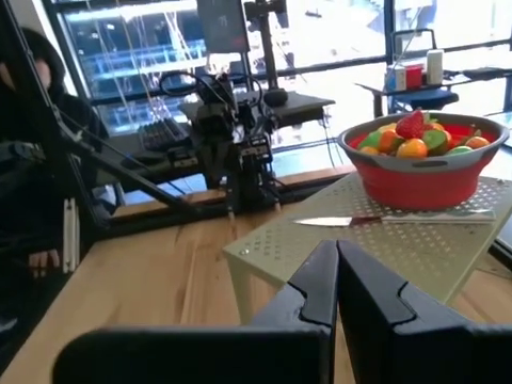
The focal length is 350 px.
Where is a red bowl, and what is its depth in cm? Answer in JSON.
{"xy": [428, 175], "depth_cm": 35.1}
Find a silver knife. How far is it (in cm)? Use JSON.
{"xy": [370, 220], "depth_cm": 40.3}
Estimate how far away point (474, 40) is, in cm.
383.6
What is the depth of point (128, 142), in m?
1.21
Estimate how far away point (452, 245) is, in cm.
34.1
